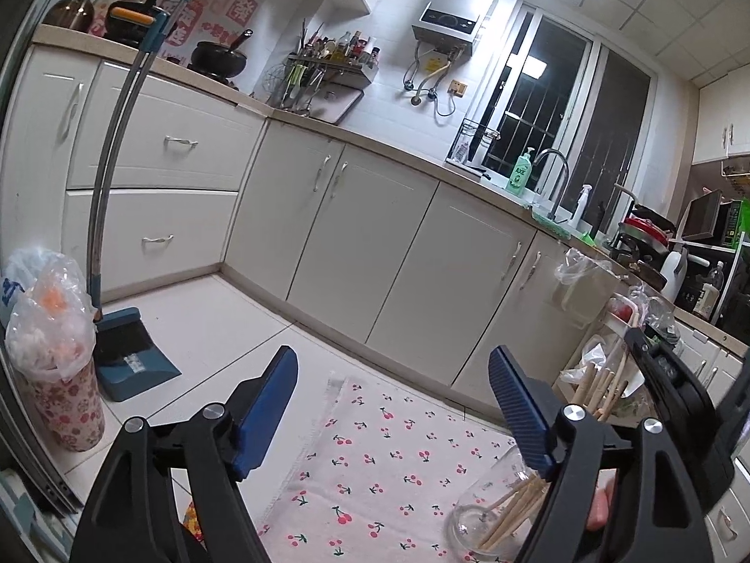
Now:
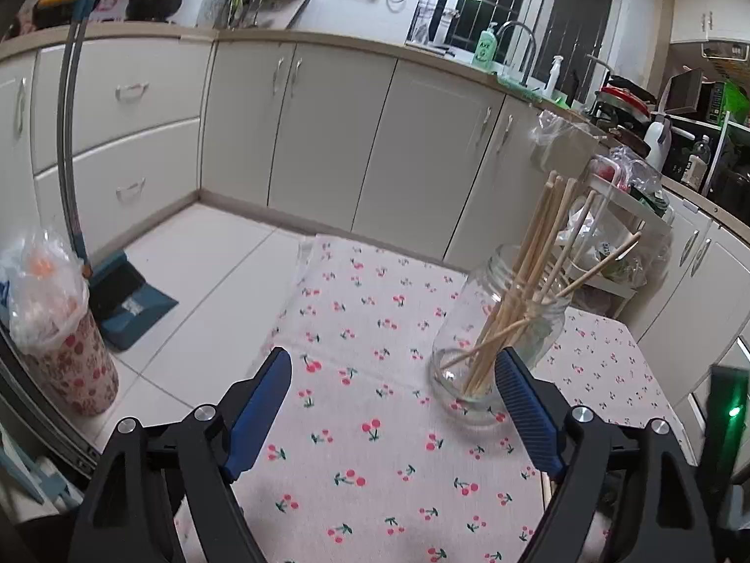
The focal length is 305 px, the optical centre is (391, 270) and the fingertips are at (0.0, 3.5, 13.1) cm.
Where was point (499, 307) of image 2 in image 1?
[523, 485]
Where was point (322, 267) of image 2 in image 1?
[353, 412]
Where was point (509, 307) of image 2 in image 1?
[532, 486]
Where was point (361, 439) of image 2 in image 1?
out of view
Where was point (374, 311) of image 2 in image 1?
[401, 465]
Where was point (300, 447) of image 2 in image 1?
out of view
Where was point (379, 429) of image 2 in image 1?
out of view
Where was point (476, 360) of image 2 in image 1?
[490, 517]
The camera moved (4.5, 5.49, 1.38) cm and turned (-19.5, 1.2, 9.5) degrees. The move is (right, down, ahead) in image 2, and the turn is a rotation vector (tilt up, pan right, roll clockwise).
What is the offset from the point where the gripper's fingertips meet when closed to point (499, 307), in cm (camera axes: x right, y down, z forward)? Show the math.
Match in image 1: (523, 485)
Lens distortion: too large to triangulate
Depth by eye ≈ 19.5 cm
Right of the camera ≈ 7.3 cm
Down from the camera ≈ 2.5 cm
From the fingertips = (right, down, depth) − fingertips = (7.3, 2.5, 19.5) − (0.0, 3.5, 13.1) = (7.3, -1.0, 6.4) cm
If I closed now, would that point be between the fingertips? no
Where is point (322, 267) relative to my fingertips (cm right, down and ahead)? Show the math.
Match in image 1: (353, 412)
Lens distortion: small
Without the rotation = (353, 412) rotated by (19.5, -1.2, -9.5) degrees = (364, 304)
Shift in x = 364 − 322 = 42 px
Pixels from centre = 364 − 391 = -27 px
Depth = (focal length × move right − pixels from centre × move ahead) / shift = (305 × 4.5 − (-27) × 1.38) / 42 = (1372.5 − (-37.26)) / 42 = 1409.76 / 42 = 33.6 cm
Right of the camera ≈ -7.8 cm
Down from the camera ≈ -0.4 cm
From the fingertips = (right, down, depth) − fingertips = (-7.8, -0.4, 33.6) − (0.0, 3.5, 13.1) = (-7.8, -3.9, 20.5) cm
If I closed now, would that point be between the fingertips? no
